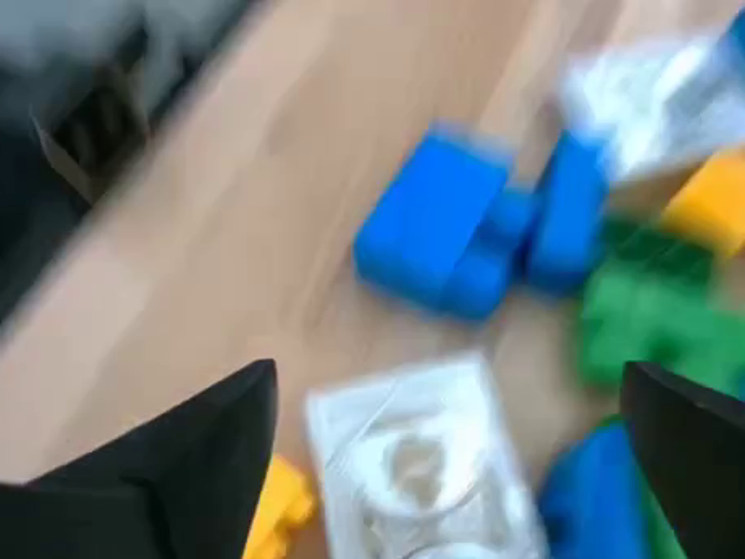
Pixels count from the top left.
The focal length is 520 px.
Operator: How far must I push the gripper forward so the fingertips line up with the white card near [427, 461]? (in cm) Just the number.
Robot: 5.2
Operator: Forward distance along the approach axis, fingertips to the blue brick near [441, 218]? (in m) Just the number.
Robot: 0.095
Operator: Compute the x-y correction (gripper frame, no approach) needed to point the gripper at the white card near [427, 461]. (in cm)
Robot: left: 0.3 / down: 6.2
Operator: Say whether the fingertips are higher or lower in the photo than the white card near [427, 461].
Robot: higher
